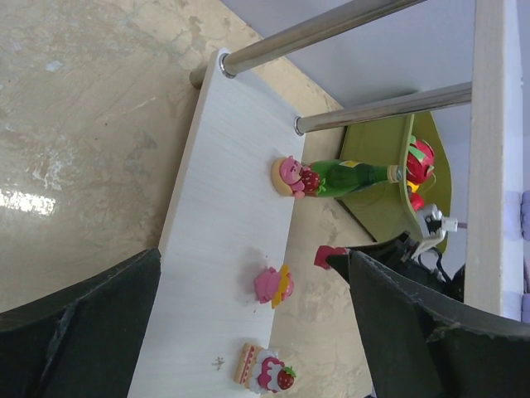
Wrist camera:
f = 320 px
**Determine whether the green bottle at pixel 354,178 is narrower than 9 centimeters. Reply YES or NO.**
YES.

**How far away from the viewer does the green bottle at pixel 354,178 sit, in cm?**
54 centimeters.

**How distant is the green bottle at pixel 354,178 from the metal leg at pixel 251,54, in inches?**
11 inches.

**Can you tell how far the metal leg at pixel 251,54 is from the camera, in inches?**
15 inches.

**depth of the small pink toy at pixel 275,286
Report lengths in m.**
0.40 meters.

